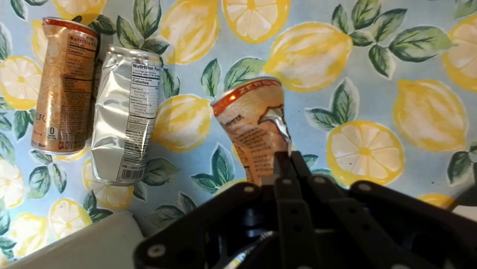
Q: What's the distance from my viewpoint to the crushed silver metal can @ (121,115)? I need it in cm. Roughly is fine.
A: 30cm, roughly.
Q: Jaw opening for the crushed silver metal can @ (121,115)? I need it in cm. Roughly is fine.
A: I'd estimate 7cm.
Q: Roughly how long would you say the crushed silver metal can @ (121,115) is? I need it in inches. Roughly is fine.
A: I'd say 6in.
